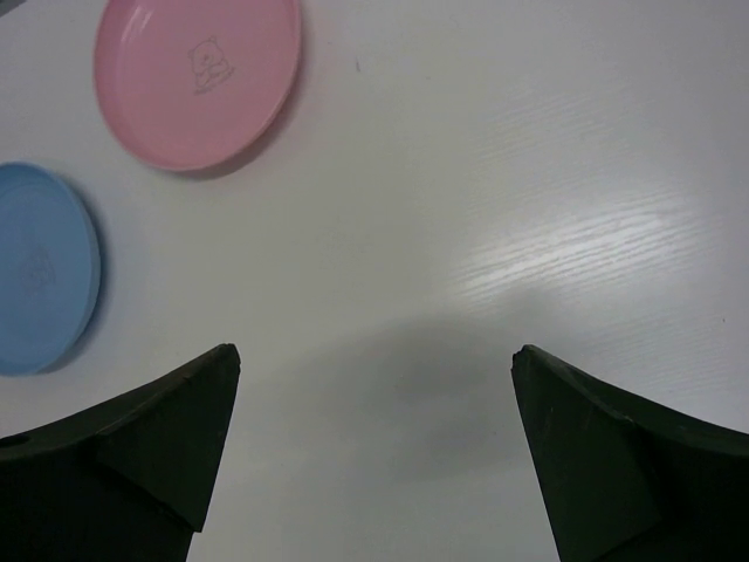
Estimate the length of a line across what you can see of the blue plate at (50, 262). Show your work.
Physical span ≈ 17.7 cm
Edges: (50, 173), (50, 365)
Span in pixels = 365 − 173 = 192 px
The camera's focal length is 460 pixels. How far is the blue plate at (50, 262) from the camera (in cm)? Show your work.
Depth = focal length × physical span / span in pixels = 460 × 17.7 / 192 = 42.4 cm
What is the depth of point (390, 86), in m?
0.347
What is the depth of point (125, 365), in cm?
41.4
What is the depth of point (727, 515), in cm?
5.9
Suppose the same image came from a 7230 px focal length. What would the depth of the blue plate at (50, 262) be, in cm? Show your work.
Depth = focal length × physical span / span in pixels = 7230 × 17.7 / 192 = 666.5 cm
